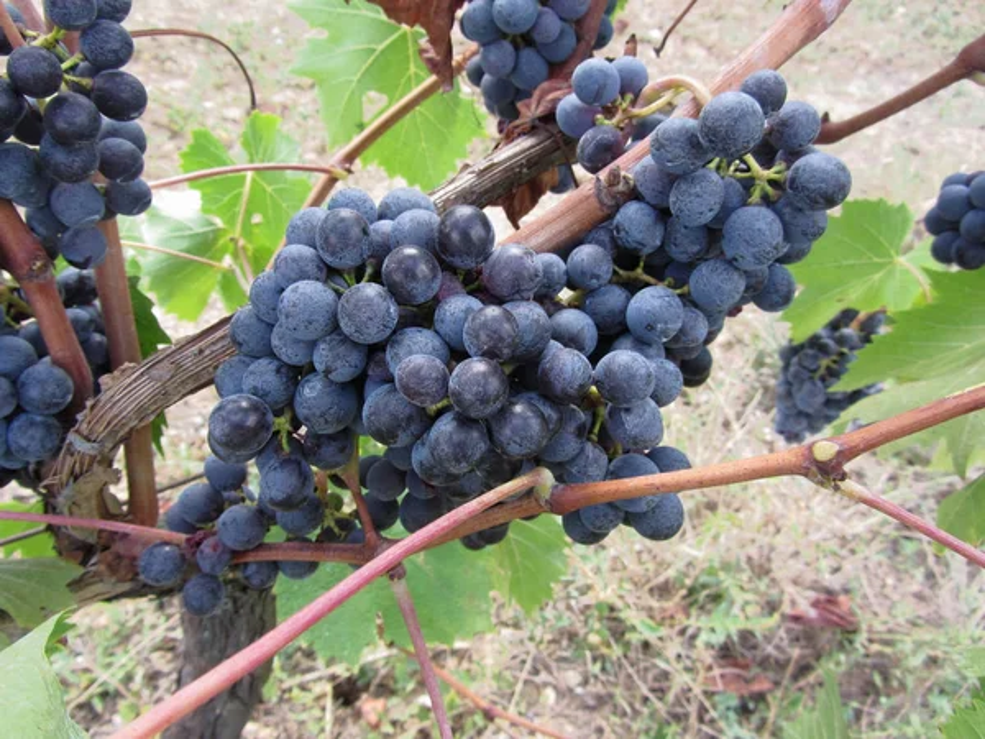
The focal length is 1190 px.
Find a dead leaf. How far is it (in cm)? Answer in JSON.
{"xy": [826, 613], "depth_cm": 97.5}
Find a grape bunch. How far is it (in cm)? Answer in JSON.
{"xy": [821, 375], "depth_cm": 77.3}
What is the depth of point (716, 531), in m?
1.03
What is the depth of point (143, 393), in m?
0.47
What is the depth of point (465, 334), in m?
0.42
